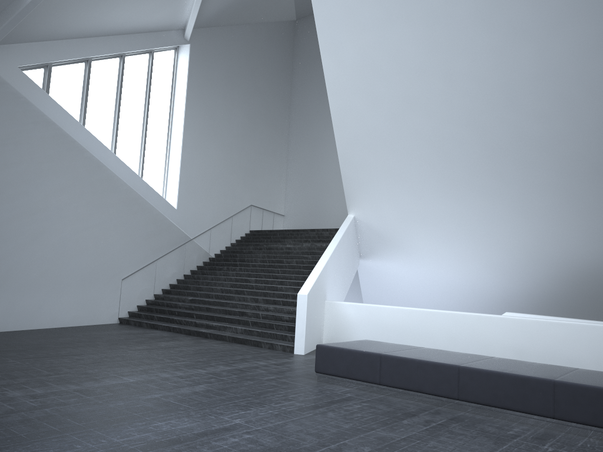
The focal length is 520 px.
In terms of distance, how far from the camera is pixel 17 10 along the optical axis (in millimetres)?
10318

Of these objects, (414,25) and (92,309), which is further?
(92,309)

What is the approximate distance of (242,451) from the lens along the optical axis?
4.67 meters

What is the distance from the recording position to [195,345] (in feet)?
37.6

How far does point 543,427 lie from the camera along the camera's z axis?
19.9ft

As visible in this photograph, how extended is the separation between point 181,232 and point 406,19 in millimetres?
10702

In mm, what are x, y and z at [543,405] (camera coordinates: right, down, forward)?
(2809, 2084, 6068)

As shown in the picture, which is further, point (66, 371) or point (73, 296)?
point (73, 296)

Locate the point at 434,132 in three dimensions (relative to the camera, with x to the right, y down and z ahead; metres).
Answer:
(3.08, -2.18, 12.11)

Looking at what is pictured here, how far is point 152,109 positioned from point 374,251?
882 cm

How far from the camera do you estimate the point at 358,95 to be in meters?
12.8

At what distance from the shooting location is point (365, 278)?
19318 millimetres

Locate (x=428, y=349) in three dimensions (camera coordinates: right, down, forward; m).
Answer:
(2.02, 1.96, 8.27)

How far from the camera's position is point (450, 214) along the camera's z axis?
545 inches

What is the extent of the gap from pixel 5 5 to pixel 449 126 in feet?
31.3

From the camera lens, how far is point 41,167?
12748mm

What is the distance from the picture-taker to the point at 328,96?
13467 millimetres

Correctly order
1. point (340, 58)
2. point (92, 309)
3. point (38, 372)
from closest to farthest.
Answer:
1. point (38, 372)
2. point (340, 58)
3. point (92, 309)

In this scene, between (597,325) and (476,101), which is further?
(476,101)

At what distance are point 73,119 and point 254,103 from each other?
10163mm

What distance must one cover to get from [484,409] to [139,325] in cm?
1063

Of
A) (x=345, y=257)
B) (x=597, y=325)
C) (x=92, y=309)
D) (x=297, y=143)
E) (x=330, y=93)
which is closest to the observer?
(x=597, y=325)

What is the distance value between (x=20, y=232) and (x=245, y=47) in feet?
42.9
